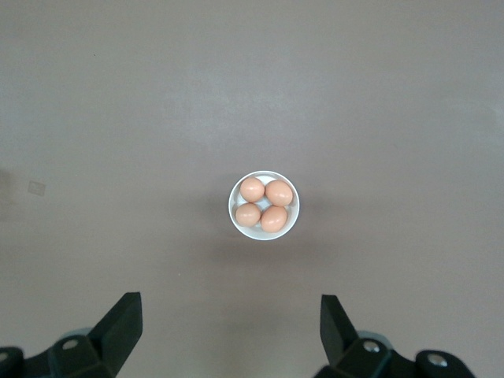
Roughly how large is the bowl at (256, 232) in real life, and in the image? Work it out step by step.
True size ~ 12.1 cm
Opposite edges: (228, 205), (298, 205)
Size in the image = 298 - 228 = 70 px
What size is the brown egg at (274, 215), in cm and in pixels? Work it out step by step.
True size ~ 4.4 cm
Opposite edges: (274, 205), (274, 231)
Size in the image = 231 - 205 = 26 px
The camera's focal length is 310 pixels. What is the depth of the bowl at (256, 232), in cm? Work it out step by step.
Depth = focal length * true size / size in the image = 310 * 12.1 / 70 = 53.6 cm
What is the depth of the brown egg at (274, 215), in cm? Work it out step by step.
Depth = focal length * true size / size in the image = 310 * 4.4 / 26 = 52.5 cm
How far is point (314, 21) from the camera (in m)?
0.52
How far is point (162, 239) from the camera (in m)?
0.57
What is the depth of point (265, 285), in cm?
58.6
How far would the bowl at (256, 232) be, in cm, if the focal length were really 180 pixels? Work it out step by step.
Depth = focal length * true size / size in the image = 180 * 12.1 / 70 = 31.1 cm
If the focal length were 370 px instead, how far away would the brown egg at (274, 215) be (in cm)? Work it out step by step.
Depth = focal length * true size / size in the image = 370 * 4.4 / 26 = 62.6 cm
